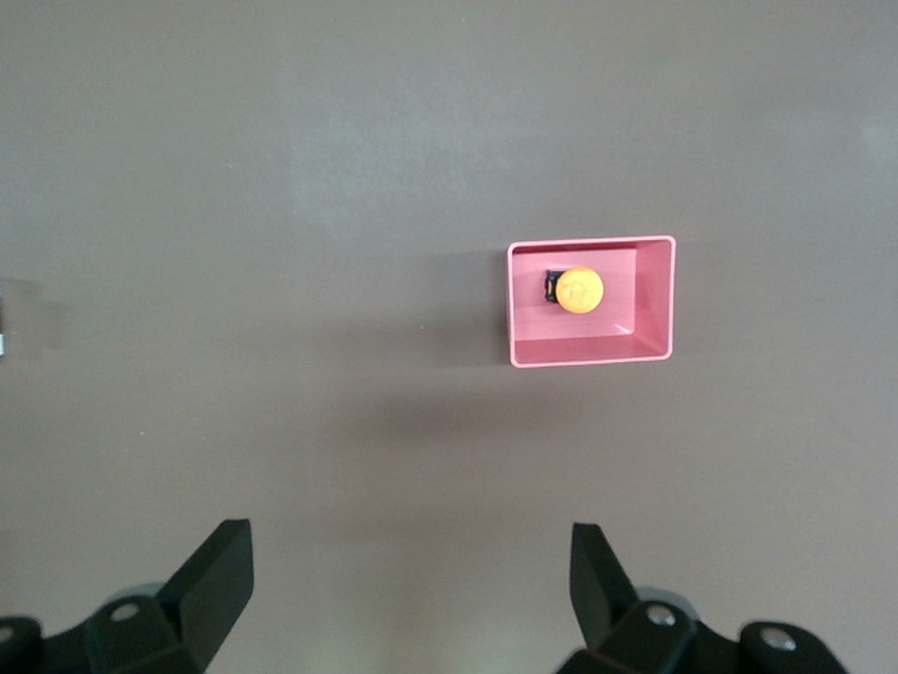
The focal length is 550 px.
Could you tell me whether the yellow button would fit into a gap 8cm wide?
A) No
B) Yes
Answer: B)
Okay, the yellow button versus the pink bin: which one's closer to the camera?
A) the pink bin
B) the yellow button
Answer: B)
